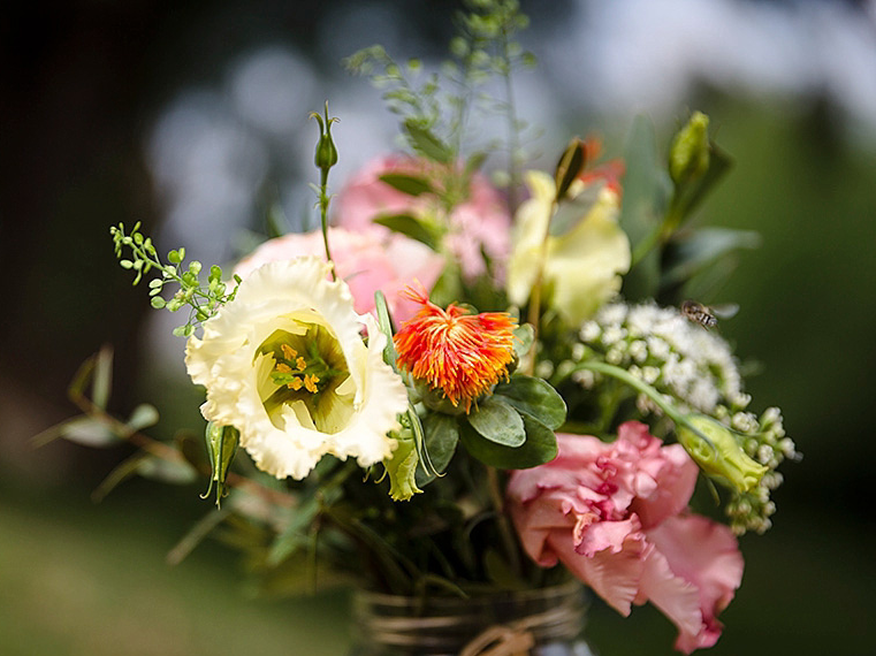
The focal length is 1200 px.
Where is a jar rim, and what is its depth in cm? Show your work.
Position in the image: (469, 613)
Endpoints: (356, 620), (584, 609)
Span in the image = √((584 - 356)² + (620 - 609)²) = 228 px
Real span ≈ 8.0 cm
Distance = focal length × real span / span in the image = 1200 × 8.0 / 228 = 42.1 cm
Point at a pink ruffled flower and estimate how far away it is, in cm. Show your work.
Position in the image: (630, 528)
Endpoints: (540, 466), (729, 602)
Span in the image = √((729 - 540)² + (602 - 466)²) = 233 px
Real span ≈ 7.3 cm
Distance = focal length × real span / span in the image = 1200 × 7.3 / 233 = 37.6 cm
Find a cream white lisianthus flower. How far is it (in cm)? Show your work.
Position in the image: (298, 371)
Endpoints: (236, 292), (374, 460)
Span in the image = √((374 - 236)² + (460 - 292)²) = 217 px
Real span ≈ 5.8 cm
Distance = focal length × real span / span in the image = 1200 × 5.8 / 217 = 32.1 cm
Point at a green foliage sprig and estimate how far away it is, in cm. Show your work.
Position in the image: (174, 275)
Endpoints: (109, 231), (216, 309)
Span in the image = √((216 - 109)² + (309 - 231)²) = 132 px
Real span ≈ 3.6 cm
Distance = focal length × real span / span in the image = 1200 × 3.6 / 132 = 32.7 cm
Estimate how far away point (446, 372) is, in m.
0.332
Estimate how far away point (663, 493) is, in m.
0.376
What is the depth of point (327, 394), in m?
0.348
